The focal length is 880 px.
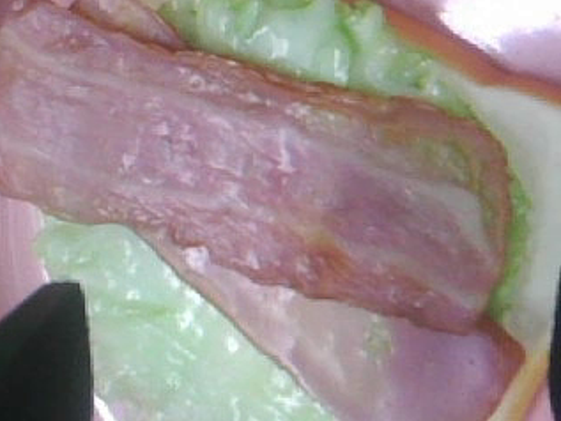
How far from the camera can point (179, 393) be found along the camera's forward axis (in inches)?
8.37

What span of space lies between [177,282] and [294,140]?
0.045 meters

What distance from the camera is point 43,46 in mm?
205

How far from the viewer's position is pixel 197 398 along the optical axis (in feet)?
0.691

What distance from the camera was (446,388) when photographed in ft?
0.588

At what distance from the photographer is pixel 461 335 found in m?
0.174

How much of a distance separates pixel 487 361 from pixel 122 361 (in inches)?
3.48

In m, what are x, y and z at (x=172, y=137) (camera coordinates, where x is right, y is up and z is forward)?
(-0.024, 0.016, 0.193)

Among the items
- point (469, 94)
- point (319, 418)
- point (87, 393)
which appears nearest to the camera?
point (87, 393)

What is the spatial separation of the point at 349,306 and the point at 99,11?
86 millimetres

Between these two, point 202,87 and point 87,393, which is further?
point 202,87

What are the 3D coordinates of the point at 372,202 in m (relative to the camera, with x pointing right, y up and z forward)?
(0.019, 0.002, 0.178)

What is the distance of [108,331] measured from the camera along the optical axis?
21.6 centimetres

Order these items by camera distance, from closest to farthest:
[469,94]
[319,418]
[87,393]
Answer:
1. [87,393]
2. [469,94]
3. [319,418]

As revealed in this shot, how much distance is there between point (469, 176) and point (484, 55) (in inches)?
1.16

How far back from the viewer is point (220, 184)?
19.1cm

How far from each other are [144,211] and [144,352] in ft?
0.116

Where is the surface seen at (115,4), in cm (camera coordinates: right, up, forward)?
(-3.7, 4.6, 19.6)

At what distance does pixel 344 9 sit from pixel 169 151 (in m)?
0.049

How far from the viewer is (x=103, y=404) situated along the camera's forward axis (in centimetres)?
23.4

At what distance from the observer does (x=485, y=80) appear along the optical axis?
17.4 cm

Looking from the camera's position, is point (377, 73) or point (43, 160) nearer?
point (377, 73)
